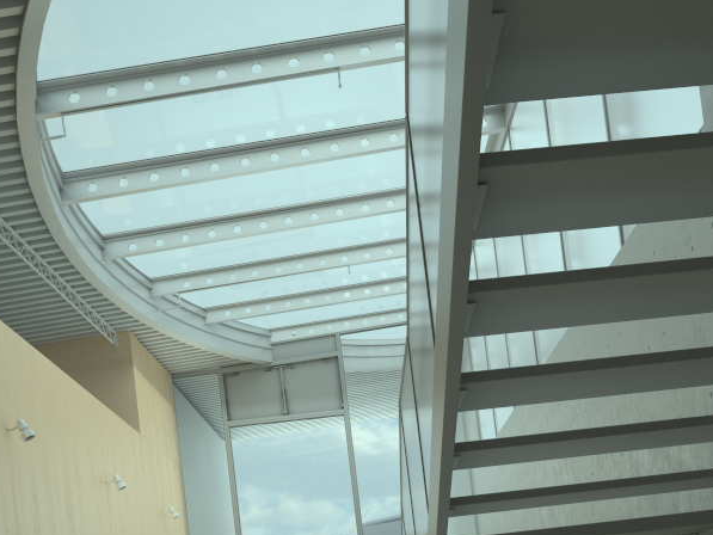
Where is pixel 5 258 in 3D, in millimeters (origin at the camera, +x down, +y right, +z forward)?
(-32, -3593, 11170)

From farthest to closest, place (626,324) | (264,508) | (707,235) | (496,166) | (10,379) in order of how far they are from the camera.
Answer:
(264,508)
(10,379)
(626,324)
(707,235)
(496,166)

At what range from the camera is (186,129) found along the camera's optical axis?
33.9ft

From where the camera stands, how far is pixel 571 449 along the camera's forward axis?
4.16 meters

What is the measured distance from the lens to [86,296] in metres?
12.8

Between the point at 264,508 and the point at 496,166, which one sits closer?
the point at 496,166

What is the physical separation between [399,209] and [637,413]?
6275 millimetres

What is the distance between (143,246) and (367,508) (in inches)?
245

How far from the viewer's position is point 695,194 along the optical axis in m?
2.99

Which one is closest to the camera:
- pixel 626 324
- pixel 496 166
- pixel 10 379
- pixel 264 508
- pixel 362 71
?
pixel 496 166

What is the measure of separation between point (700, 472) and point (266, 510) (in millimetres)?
12797

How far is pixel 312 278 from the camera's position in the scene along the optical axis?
15197mm

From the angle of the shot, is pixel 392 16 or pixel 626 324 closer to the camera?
pixel 626 324

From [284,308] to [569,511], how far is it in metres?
7.62

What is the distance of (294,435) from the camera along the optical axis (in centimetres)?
1683

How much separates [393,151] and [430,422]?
7.43m

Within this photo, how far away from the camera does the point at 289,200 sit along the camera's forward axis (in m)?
12.3

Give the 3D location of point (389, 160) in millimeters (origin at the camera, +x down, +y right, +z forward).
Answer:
(-1084, 374, 11796)

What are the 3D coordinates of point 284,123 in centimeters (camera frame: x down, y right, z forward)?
(-128, -66, 1056)

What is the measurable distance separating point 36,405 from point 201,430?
7.52 meters

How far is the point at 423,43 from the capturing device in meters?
3.35

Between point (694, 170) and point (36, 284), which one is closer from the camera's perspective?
point (694, 170)

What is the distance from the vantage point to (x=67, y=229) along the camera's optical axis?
1087 cm
